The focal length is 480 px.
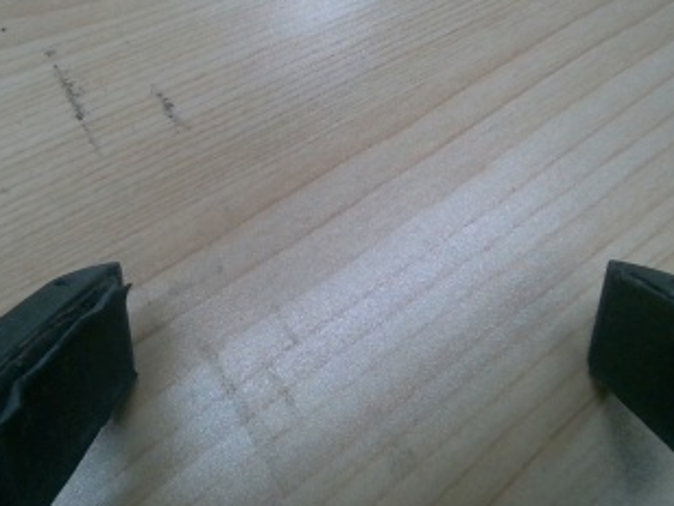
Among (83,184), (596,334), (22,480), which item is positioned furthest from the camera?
(83,184)

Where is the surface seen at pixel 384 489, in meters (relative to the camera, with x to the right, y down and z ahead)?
(0.009, 0.044, 0.088)

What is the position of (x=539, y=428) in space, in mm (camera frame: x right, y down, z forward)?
(40, 34, 95)

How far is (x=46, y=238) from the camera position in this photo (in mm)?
107

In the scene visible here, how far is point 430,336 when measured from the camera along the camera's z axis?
0.101 m

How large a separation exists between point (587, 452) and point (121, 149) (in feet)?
0.409

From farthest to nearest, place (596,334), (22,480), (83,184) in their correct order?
1. (83,184)
2. (596,334)
3. (22,480)

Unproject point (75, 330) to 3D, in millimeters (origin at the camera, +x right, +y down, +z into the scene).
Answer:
(-38, 11, 66)

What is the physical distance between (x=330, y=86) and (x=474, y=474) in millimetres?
100

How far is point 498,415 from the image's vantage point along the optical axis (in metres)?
0.095

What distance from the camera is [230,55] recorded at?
133 mm

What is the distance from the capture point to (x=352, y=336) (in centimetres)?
10.0

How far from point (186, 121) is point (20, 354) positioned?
8.1 cm

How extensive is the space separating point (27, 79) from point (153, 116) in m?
0.040

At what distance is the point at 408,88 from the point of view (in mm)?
131

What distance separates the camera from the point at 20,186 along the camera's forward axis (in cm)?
11.2

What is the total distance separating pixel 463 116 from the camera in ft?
0.418

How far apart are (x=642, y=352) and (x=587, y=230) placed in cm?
4.3

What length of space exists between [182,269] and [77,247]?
2.6 centimetres

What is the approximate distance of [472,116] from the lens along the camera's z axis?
0.418ft

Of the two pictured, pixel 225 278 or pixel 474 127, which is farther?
pixel 474 127

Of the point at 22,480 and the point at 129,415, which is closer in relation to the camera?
the point at 22,480

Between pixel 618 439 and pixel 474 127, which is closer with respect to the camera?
pixel 618 439
